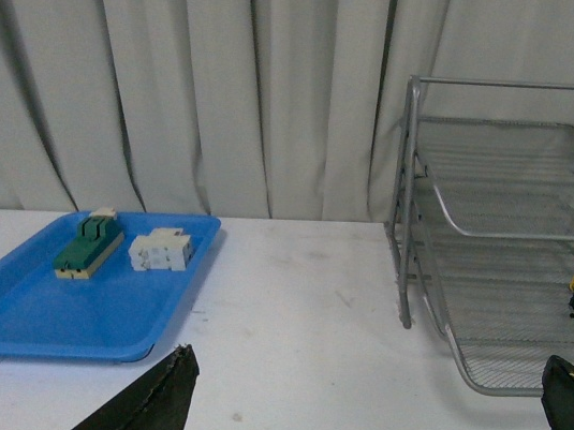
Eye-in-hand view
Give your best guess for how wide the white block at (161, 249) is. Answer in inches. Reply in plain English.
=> The real-world width of the white block at (161, 249) is close to 3.4 in.
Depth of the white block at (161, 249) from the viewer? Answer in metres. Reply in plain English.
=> The depth of the white block at (161, 249) is 0.605 m.
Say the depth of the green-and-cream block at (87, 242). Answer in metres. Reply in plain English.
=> The green-and-cream block at (87, 242) lies at roughly 0.626 m from the camera.
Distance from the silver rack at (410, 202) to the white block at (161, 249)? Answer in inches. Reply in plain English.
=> Straight-line distance, the white block at (161, 249) to the silver rack at (410, 202): 13.8 in.
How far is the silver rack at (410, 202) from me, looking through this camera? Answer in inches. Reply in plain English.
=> Looking through the camera, the silver rack at (410, 202) is about 20.2 in away.
